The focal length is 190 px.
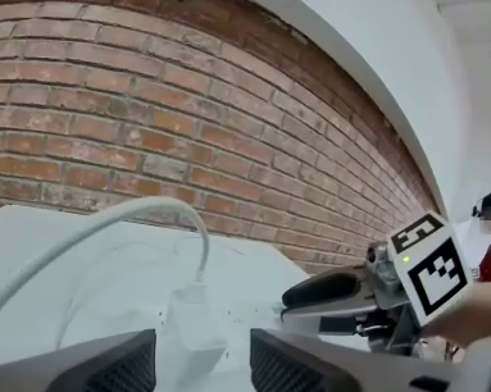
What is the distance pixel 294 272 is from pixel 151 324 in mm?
406

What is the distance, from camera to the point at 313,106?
0.656 meters

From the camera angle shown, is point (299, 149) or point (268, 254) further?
point (299, 149)

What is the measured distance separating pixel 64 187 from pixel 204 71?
46.0cm

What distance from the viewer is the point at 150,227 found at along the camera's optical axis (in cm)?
46.5

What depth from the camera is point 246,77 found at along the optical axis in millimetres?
528

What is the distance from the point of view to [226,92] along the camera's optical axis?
510mm

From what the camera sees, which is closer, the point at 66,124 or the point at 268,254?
the point at 66,124

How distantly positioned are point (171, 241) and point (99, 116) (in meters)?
0.348

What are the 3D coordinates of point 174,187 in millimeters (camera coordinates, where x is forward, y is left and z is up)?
(491, 187, 26)

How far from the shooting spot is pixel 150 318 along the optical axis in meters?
0.185

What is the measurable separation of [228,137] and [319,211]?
0.465 meters

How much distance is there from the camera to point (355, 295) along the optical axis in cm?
17.5

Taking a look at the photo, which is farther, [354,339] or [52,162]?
[52,162]

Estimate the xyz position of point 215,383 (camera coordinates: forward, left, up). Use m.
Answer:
(0.128, 0.021, -0.176)

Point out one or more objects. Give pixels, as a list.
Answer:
- white charger [190,339]

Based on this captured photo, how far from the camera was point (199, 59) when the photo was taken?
0.459 meters

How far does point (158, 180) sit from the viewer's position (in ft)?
1.534
